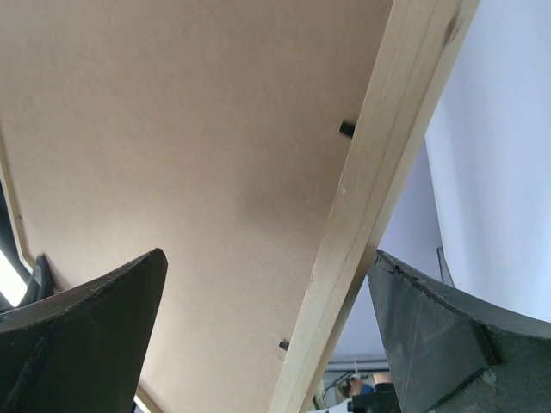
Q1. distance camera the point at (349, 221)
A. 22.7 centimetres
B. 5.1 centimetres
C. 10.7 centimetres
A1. C

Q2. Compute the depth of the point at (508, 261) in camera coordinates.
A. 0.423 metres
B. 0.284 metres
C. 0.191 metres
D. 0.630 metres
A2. C

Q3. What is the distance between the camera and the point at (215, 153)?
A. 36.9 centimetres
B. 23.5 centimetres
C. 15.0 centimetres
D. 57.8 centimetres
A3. C

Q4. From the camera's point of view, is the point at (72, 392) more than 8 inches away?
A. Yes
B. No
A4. B

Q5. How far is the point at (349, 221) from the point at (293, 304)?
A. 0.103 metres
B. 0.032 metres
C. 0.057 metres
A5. C

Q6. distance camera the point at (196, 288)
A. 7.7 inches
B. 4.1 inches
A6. A

